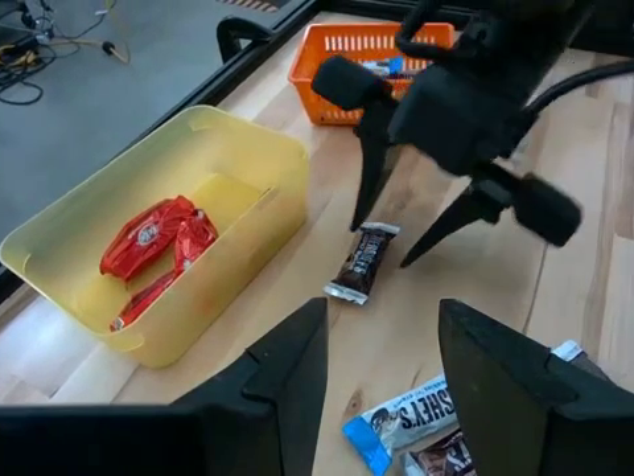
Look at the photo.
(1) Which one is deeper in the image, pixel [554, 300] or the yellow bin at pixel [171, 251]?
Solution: The yellow bin at pixel [171, 251].
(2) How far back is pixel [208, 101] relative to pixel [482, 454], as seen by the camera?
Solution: 39.0 centimeters.
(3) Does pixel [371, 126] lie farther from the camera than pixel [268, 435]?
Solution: Yes.
